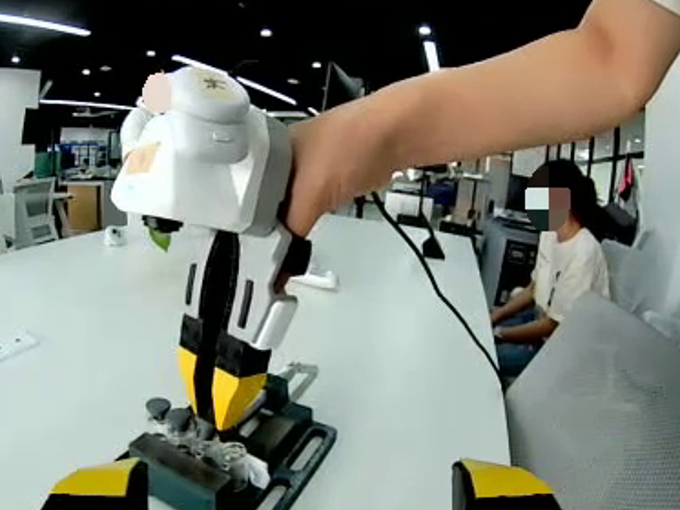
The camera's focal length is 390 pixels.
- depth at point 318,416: 0.379 m
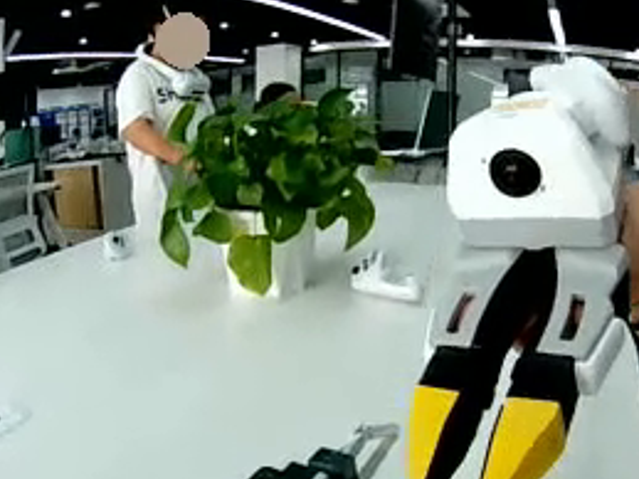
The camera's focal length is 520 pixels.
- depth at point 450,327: 0.214 m
